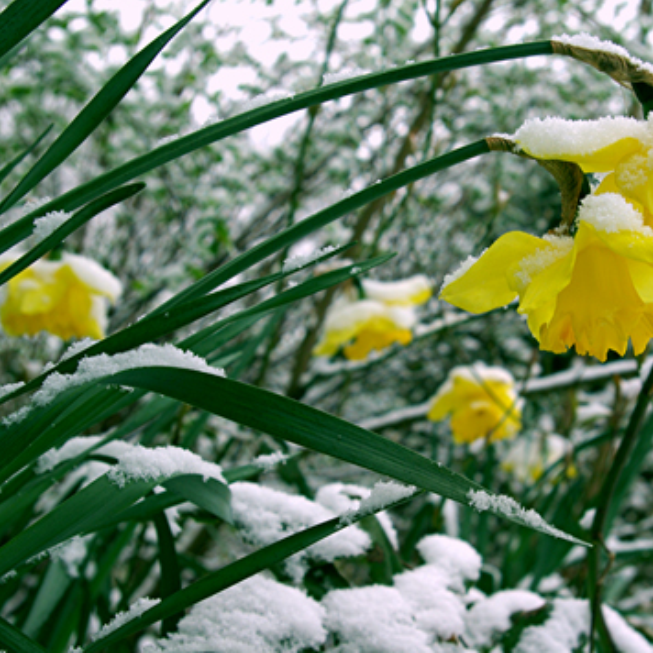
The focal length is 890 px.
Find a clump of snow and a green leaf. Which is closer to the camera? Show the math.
Clump of snow: at (114, 367), depth ~ 25.0 cm
Green leaf: at (312, 433), depth ~ 22.5 cm
Comparison: 22.5 < 25.0
Answer: green leaf
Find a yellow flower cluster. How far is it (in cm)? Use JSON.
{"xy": [642, 217], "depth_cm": 26.3}
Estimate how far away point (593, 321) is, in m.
0.280
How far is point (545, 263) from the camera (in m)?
0.266
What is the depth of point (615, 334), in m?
0.285
